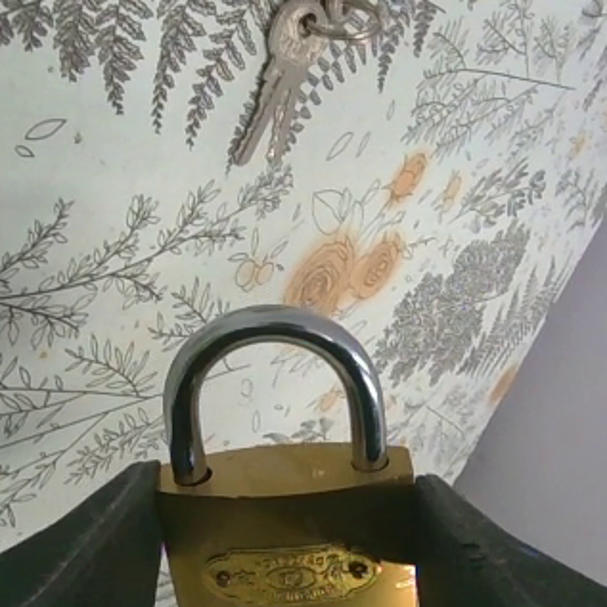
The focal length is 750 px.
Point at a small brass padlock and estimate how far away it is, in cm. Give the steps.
Position in the image: (267, 525)
Edge pixels: (158, 484), (413, 477)
Size in pixels = √((413 − 158)² + (484 − 477)²) = 255 px
Real size ≈ 4.7 cm
Depth = focal length × real size / size in pixels = 750 × 4.7 / 255 = 13.8 cm
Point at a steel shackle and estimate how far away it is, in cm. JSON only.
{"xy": [251, 324], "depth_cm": 13.1}
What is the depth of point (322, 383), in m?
0.325
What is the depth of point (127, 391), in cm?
21.9
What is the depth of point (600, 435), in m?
0.621
